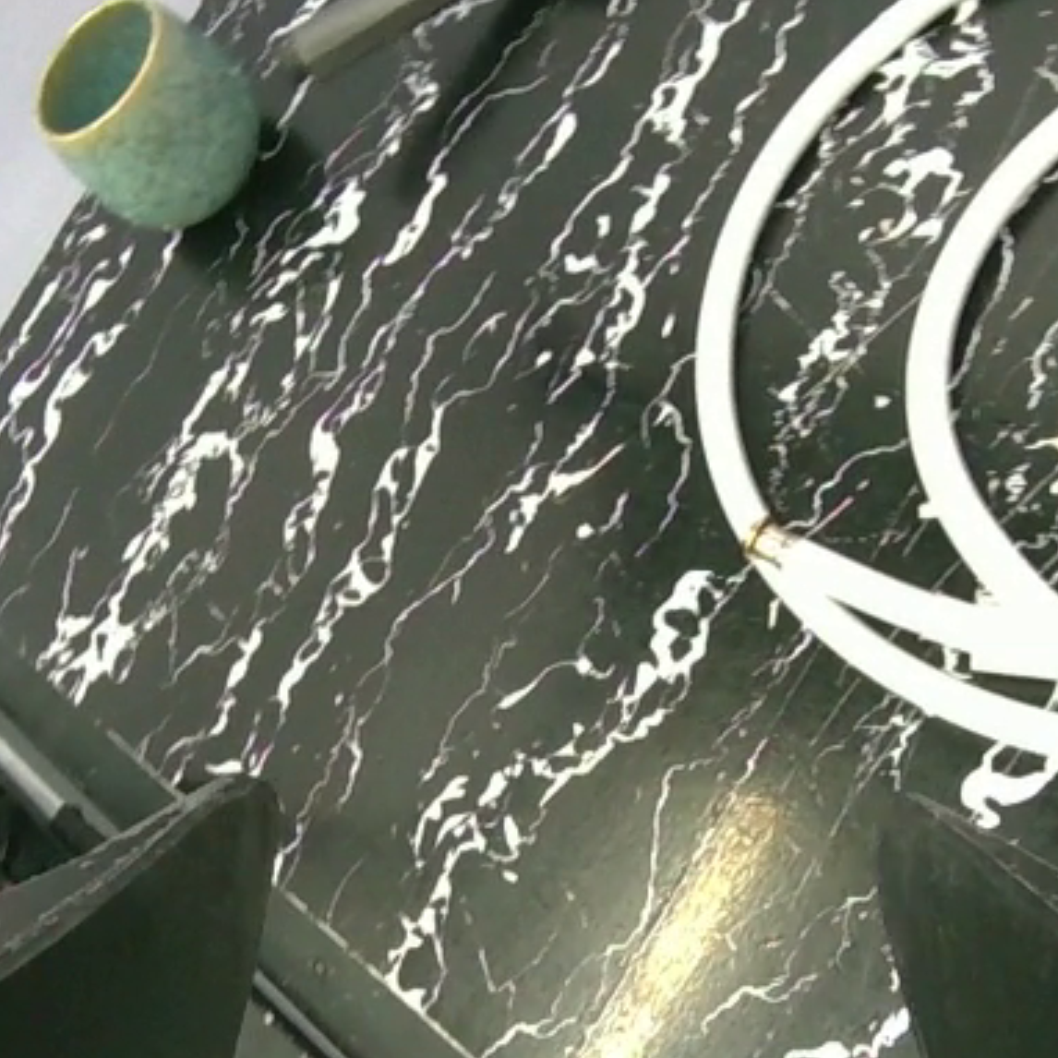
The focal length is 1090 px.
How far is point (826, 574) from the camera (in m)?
0.369
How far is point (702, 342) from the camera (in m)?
0.434
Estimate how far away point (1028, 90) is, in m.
0.412
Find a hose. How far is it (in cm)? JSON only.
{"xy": [715, 317], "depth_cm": 43.3}
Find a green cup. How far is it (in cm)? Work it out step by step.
Location: (153, 109)
Opposite edges: (58, 44), (239, 189)
Size in the image = sqrt((239 - 58)**2 + (189 - 44)**2) = 232 px
Physical size ~ 12.5 cm
Distance from the camera = focal length * physical size / size in the image = 1090 * 12.5 / 232 = 58.7 cm
